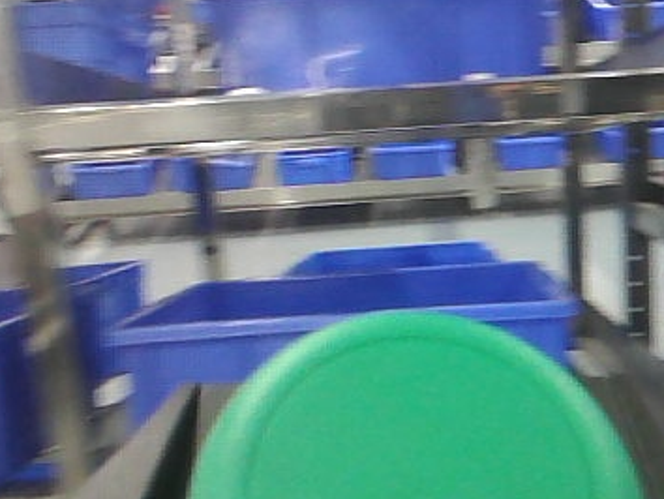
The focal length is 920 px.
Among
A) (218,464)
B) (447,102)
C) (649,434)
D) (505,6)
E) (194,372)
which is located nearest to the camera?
(218,464)

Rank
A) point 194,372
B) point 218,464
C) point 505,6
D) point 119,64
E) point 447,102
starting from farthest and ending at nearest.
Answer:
point 119,64 > point 505,6 > point 194,372 > point 447,102 > point 218,464

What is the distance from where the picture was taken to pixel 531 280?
115.7 cm

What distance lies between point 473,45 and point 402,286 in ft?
1.107

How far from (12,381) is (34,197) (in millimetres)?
236

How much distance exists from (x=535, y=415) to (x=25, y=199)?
2.911 ft

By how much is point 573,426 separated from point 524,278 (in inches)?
45.35

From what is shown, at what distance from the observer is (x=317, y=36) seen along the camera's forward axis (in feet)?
4.054

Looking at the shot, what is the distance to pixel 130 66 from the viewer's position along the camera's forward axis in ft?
4.640

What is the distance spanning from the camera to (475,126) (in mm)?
861

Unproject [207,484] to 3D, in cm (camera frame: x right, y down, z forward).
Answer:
(-1.0, 1.9, 7.8)

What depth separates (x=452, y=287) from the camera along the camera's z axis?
123.3 centimetres

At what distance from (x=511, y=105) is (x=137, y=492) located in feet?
2.603

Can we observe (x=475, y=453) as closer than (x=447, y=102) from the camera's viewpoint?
Yes

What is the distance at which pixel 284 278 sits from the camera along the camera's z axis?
1.286 metres

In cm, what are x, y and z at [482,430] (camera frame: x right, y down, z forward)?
(1.3, 1.6, 8.0)

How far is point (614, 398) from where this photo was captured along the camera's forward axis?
0.112 m

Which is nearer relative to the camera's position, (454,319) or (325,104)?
(454,319)

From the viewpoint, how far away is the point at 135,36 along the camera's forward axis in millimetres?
1424

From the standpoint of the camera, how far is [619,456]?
3.14 inches

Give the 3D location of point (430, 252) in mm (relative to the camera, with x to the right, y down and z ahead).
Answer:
(176, 5, 1650)

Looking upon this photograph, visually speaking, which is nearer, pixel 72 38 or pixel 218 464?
pixel 218 464

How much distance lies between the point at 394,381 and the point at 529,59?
1201 millimetres
